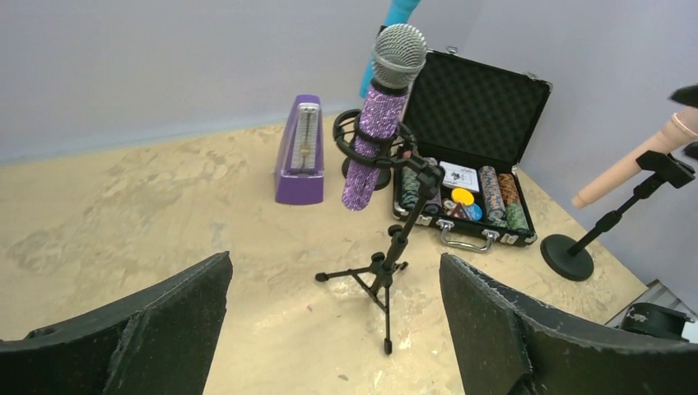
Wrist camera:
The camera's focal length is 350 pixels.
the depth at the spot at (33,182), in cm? The spot at (33,182) sits about 59.3cm away.
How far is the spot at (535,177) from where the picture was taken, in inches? Its depth is about 36.5in.
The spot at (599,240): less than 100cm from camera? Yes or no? yes
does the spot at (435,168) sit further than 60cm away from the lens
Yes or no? no
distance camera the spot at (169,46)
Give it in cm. Roughly 63.3cm from the viewpoint.
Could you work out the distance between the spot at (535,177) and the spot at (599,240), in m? It's about 0.213m.
